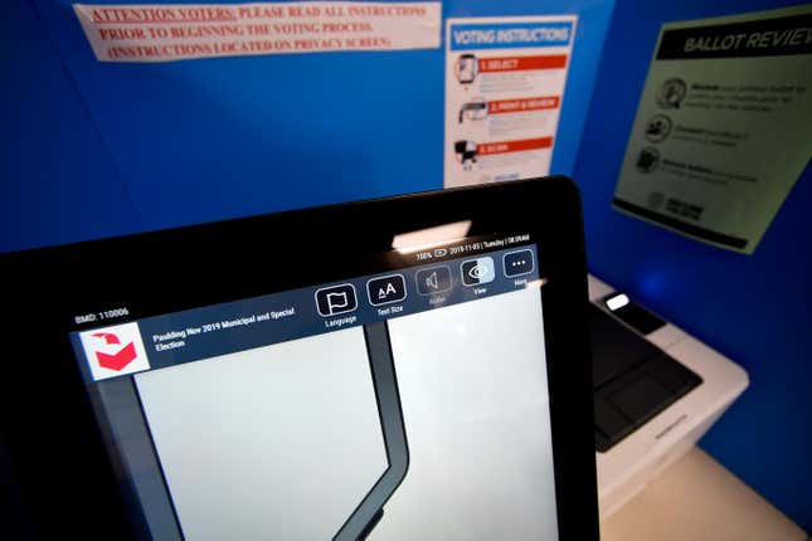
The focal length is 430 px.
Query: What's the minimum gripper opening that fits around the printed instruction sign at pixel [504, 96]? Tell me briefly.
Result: About 18.8 cm, judging by the image.
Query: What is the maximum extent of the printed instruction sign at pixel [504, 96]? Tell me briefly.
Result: 27.7 cm end to end.
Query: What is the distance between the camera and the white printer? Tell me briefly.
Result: I'd say 62.4 cm.
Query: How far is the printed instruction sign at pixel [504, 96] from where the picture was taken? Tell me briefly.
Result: Close to 68.6 cm.
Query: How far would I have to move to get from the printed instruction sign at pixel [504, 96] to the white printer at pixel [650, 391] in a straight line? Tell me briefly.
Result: About 50.4 cm apart.
